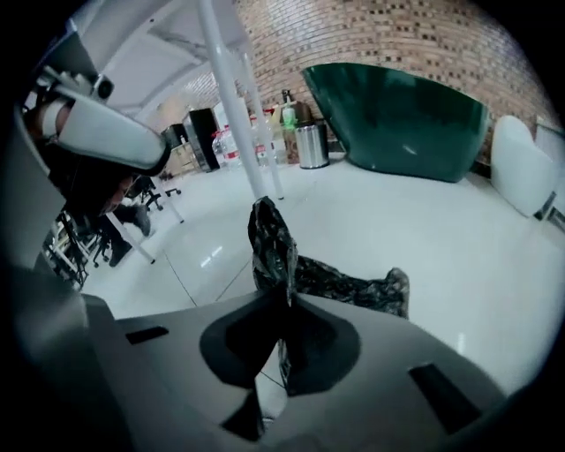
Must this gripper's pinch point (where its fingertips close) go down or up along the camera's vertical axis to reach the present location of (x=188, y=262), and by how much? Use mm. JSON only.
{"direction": "down", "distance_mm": 100}

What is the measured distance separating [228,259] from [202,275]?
0.107 metres

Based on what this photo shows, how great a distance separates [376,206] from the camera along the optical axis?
46.4 centimetres

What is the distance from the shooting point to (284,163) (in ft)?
3.906

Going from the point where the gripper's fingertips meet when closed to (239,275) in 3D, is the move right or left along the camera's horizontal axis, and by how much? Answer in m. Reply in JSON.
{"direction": "left", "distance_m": 0.123}

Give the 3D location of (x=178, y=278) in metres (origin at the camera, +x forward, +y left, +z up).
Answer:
(0.405, 0.395, -0.203)

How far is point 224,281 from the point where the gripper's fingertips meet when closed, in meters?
0.331

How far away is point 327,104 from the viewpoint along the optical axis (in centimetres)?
61.1

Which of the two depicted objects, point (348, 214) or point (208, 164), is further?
point (208, 164)

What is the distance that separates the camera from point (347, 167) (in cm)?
83.7

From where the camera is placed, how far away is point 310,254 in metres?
0.370

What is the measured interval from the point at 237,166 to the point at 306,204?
0.951 metres

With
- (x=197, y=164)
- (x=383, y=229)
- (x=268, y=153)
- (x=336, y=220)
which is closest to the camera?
(x=383, y=229)

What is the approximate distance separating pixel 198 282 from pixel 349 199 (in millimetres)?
654

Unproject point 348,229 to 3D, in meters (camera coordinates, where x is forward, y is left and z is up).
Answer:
(0.408, -0.209, -0.017)

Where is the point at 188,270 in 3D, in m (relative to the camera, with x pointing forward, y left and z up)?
(0.427, 0.360, -0.174)

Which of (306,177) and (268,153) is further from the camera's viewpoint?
(306,177)

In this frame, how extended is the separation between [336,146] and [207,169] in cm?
202.1

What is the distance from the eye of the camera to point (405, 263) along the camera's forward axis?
0.268 m

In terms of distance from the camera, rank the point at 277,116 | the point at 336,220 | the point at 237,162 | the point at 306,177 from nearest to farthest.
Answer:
the point at 336,220
the point at 306,177
the point at 277,116
the point at 237,162

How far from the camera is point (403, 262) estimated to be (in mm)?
272

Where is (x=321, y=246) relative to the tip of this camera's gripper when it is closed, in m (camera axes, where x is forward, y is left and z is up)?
(0.275, -0.119, -0.012)

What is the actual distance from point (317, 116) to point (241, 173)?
95.2 centimetres

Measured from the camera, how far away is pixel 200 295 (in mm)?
339

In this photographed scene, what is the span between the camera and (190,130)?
158.6 cm

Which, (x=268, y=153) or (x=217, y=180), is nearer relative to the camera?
(x=268, y=153)

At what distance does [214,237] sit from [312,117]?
1.388 metres
